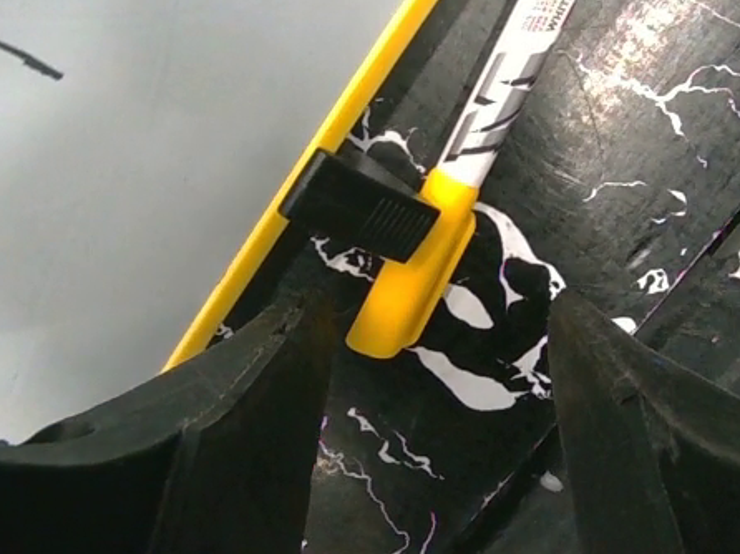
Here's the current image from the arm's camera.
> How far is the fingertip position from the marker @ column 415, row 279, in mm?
7 millimetres
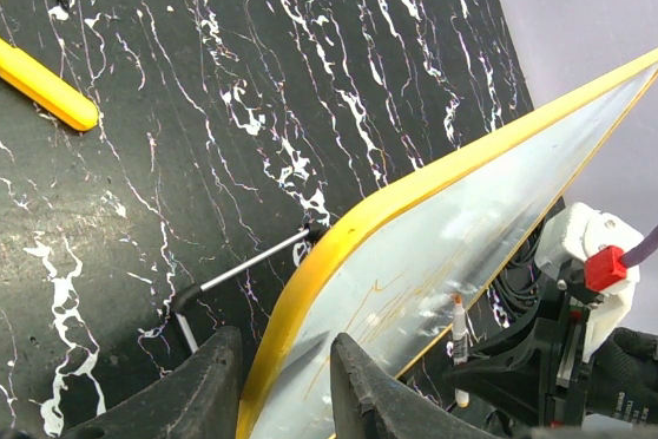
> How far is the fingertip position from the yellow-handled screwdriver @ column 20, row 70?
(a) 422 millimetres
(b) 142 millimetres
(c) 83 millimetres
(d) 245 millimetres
(d) 245 millimetres
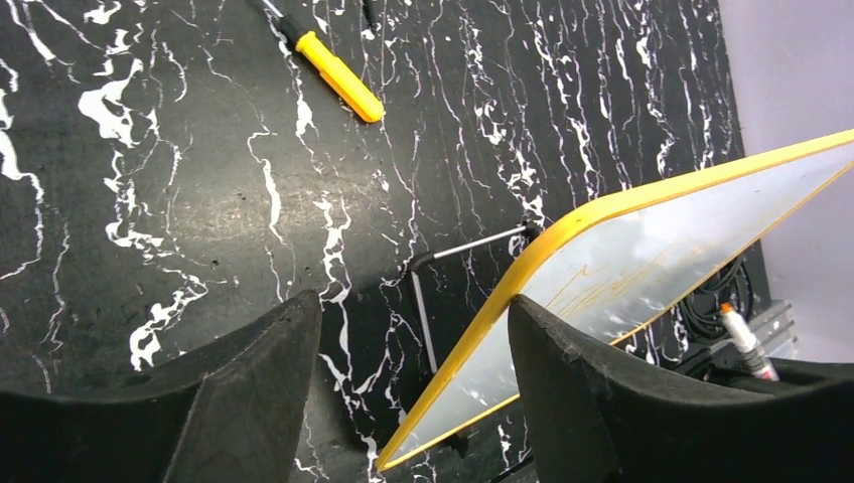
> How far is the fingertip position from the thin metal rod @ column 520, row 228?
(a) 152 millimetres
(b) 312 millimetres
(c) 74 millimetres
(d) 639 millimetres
(b) 312 millimetres
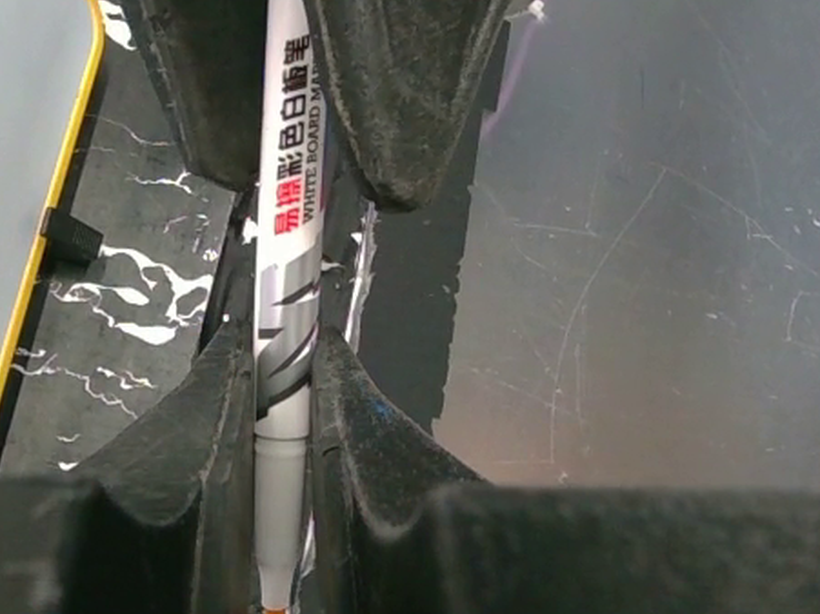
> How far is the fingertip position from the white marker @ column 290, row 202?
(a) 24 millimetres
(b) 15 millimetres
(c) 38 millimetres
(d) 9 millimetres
(c) 38 millimetres
